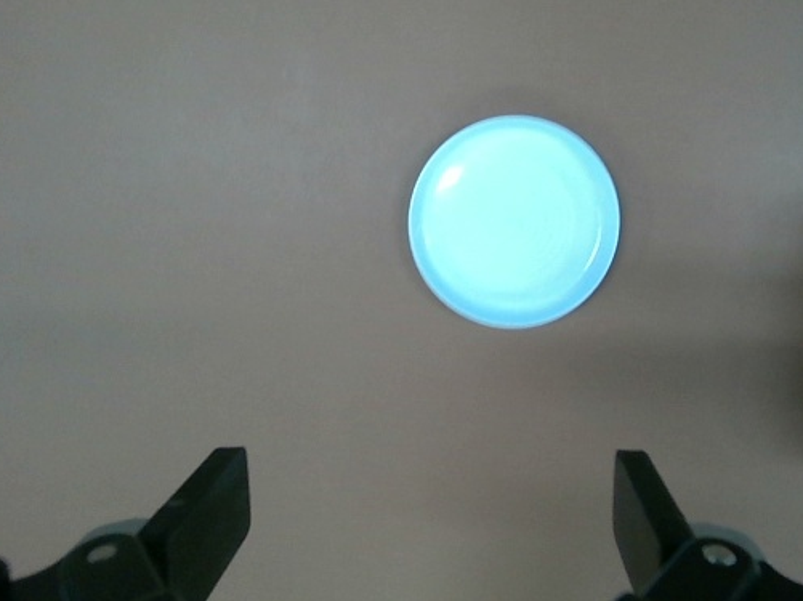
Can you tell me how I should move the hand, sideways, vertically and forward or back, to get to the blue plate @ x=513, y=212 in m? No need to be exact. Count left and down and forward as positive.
-0.05, -0.06, 0.40
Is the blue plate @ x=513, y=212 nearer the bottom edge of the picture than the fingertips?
no
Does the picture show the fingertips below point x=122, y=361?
yes
